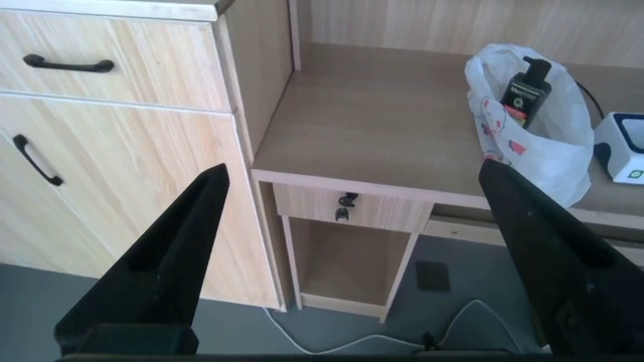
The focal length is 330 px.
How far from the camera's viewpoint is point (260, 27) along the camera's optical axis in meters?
0.472

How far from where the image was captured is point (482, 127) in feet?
1.798

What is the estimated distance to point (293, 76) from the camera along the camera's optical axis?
0.672 meters

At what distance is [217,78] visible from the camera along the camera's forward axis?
397 mm

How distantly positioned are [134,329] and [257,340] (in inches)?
37.90

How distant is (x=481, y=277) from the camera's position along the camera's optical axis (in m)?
1.024

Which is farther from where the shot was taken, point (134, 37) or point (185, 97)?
point (185, 97)

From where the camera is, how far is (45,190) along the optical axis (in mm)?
639

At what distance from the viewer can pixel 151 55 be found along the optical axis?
38.8cm

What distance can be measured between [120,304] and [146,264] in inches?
0.54

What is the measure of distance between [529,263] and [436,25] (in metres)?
0.718

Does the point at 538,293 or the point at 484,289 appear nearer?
the point at 538,293

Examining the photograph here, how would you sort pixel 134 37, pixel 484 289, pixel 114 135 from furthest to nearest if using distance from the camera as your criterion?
pixel 484 289, pixel 114 135, pixel 134 37

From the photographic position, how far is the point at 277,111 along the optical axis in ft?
1.984

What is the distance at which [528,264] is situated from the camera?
3.90 inches

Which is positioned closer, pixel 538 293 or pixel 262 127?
pixel 538 293

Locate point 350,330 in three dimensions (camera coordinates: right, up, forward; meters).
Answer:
(0.084, -0.406, 0.940)

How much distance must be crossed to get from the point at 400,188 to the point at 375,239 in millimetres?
542

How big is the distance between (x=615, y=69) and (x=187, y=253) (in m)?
0.926

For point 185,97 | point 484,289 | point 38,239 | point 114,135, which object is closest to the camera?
point 185,97

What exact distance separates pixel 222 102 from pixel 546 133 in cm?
49.0

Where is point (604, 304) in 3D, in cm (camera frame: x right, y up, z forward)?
(6.2, -2.5, 7.2)

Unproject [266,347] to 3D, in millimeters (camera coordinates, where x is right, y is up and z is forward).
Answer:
(-153, -444, 919)
